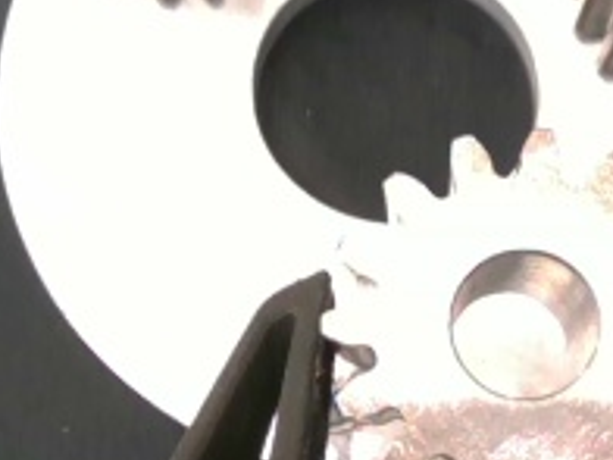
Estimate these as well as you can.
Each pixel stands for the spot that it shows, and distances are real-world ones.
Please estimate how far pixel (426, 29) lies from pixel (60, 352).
9 centimeters
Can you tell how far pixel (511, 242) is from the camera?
11 centimeters
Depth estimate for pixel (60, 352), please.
18 centimeters
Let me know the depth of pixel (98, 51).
19 centimeters
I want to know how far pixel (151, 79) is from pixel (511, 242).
10 centimeters
